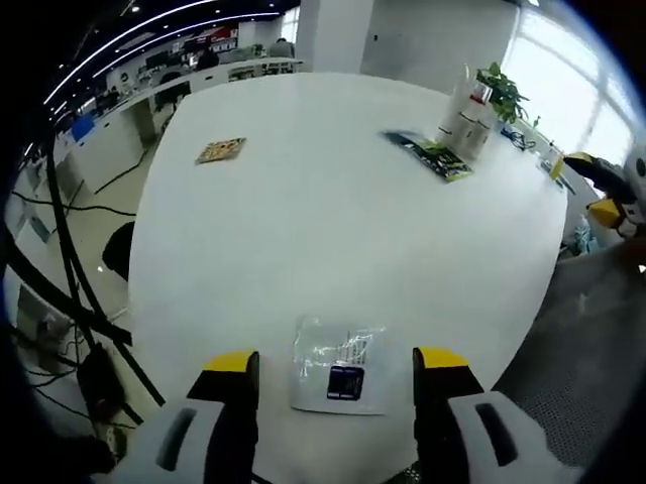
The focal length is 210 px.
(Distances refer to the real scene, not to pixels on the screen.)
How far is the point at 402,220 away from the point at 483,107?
33.2cm

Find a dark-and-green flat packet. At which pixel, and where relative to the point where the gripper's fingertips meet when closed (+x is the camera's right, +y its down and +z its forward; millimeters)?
(429, 155), offset (155, -207, 163)

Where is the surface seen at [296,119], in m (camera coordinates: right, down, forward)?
(-0.065, -0.240, 0.319)

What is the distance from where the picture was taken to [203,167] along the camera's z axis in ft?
0.72

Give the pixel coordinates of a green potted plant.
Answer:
(500, 88)

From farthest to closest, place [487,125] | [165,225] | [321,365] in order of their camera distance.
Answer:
[487,125] > [165,225] > [321,365]

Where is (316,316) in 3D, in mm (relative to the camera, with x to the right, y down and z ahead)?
(-11, 40, 136)

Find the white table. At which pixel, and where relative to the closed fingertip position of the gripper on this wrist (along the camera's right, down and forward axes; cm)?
[302,222], offset (-2.4, -7.9, 5.7)

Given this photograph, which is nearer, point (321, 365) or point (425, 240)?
point (321, 365)

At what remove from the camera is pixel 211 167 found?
218mm

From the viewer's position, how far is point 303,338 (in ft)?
0.41

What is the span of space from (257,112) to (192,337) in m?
0.41

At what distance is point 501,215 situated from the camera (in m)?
0.24

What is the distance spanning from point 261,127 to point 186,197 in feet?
0.61

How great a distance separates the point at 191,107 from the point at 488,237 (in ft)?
2.41

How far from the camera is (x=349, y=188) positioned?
21.6cm

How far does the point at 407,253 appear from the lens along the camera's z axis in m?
0.17

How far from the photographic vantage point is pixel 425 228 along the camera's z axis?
196 millimetres

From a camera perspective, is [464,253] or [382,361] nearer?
[382,361]

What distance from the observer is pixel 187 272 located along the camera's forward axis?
5.50 inches

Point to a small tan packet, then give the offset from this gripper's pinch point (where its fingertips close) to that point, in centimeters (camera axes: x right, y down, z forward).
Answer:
(222, 149), offset (-15.3, -19.9, 12.1)

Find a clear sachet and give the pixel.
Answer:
[339, 352]
